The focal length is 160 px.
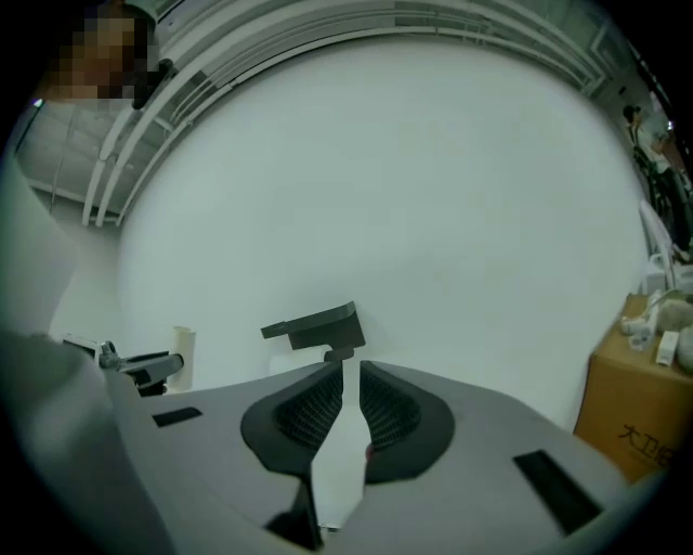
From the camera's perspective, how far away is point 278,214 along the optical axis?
407mm

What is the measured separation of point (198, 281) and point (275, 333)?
1.458 feet

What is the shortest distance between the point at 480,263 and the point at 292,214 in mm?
467

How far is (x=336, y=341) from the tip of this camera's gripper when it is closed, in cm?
25.1

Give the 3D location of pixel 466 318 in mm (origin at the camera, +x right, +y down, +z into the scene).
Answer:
(259, 90, 306)

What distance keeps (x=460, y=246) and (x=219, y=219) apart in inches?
28.15

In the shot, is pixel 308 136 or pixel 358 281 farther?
pixel 308 136

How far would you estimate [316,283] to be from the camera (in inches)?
14.57

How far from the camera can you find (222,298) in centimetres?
42.6

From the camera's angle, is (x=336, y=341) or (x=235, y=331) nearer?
(x=336, y=341)

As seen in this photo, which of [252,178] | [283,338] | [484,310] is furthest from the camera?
[252,178]

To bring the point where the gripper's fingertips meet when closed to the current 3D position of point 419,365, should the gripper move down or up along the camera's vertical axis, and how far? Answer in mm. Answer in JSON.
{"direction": "down", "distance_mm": 142}

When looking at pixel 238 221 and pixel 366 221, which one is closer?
pixel 366 221

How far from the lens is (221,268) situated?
0.435 metres

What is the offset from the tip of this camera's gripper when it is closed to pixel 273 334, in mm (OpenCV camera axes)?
(-125, 49, 162)

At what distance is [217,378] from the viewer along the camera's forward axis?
1.370 ft

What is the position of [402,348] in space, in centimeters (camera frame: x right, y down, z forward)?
(11.8, 15.4, 32.7)

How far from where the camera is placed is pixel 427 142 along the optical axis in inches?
13.72

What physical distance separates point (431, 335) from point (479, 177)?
1.370 feet

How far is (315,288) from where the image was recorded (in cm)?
37.0

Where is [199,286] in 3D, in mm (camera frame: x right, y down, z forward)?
(-511, 34, 453)

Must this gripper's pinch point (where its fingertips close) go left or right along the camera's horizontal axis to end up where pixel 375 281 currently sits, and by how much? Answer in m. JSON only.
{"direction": "right", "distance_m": 0.067}

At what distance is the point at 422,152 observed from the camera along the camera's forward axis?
1.143 feet

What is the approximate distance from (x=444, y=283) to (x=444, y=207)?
175 mm

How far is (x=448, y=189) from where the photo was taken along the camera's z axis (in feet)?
1.082

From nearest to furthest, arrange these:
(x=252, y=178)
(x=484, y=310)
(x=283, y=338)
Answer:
1. (x=484, y=310)
2. (x=283, y=338)
3. (x=252, y=178)

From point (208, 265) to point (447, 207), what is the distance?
718 millimetres
